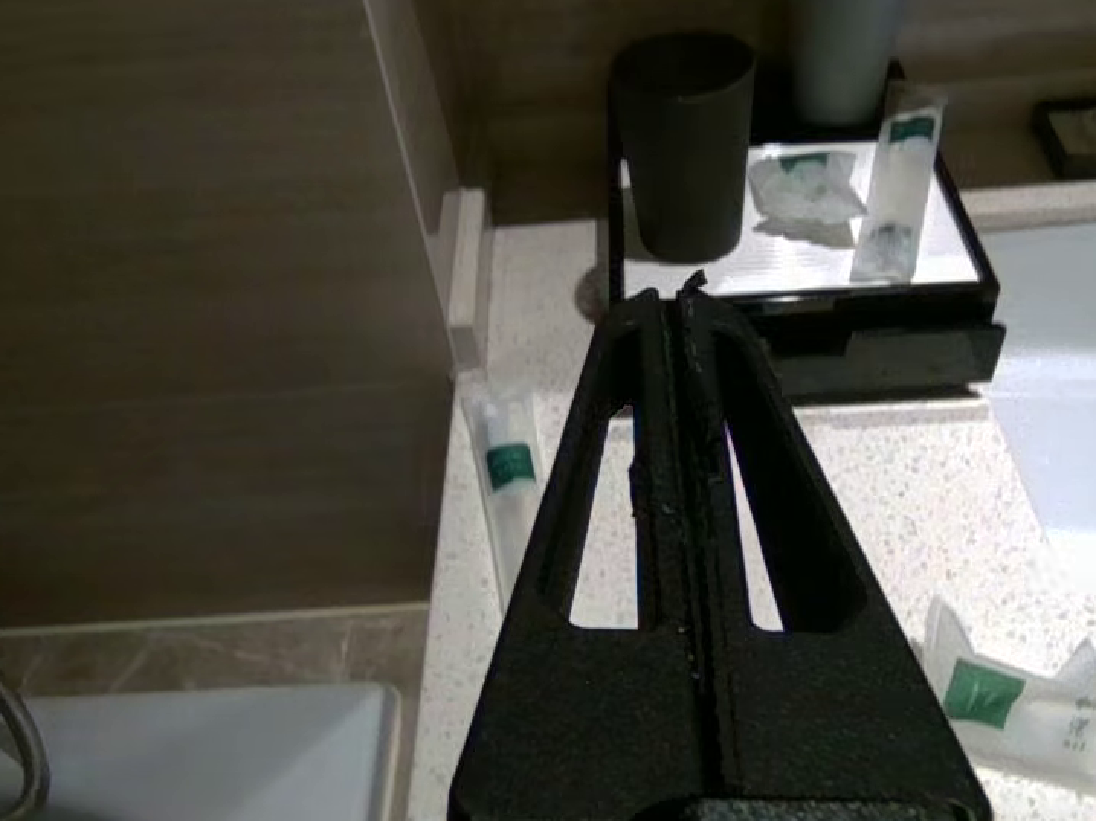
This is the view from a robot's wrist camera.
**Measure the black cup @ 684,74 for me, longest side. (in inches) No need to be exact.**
Approximately 5 in.

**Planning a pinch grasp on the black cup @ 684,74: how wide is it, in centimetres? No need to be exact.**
I'd put it at 7 cm.

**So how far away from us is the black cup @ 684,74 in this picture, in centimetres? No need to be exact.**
The black cup @ 684,74 sits about 54 cm away.

